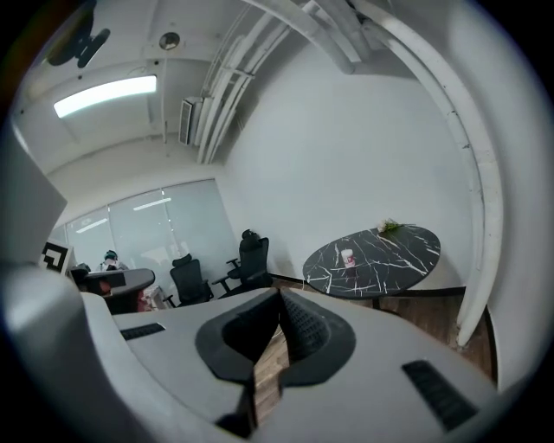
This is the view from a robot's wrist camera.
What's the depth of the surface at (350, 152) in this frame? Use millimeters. 997 mm.
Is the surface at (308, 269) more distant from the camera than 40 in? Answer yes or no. No.
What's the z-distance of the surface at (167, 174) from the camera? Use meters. 2.152 m.
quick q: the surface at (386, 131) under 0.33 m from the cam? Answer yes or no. No.
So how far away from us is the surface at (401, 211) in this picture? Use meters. 0.824 m.
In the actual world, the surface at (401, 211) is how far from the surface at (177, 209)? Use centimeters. 332.0 cm.
